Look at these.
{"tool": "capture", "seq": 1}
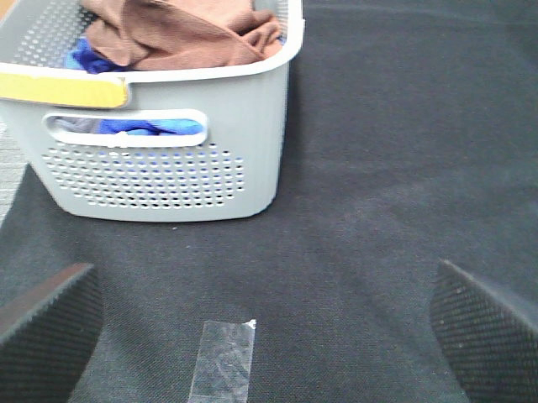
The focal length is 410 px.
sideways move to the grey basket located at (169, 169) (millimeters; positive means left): 81
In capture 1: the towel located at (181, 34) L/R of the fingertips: left
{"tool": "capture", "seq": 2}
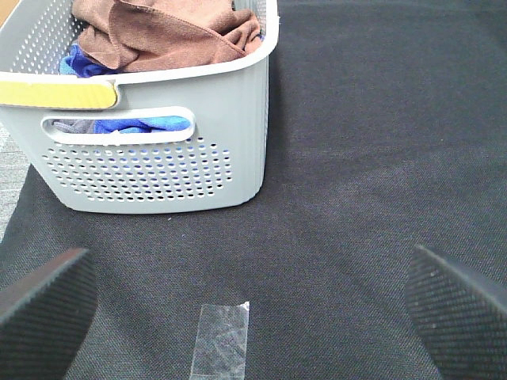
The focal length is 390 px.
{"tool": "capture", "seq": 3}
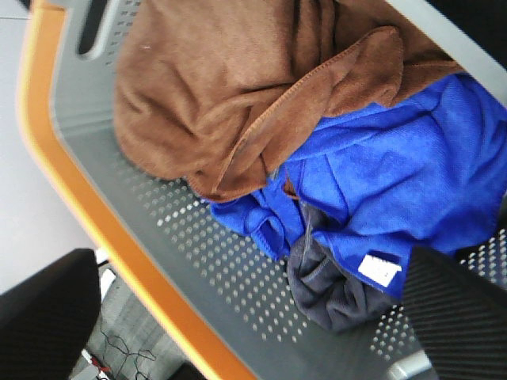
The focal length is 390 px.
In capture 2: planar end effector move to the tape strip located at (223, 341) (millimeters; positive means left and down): [23, 187]
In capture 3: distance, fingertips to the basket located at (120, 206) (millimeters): 264
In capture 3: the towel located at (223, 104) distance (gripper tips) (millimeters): 243
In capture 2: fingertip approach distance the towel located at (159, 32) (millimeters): 392
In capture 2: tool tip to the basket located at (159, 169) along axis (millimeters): 241
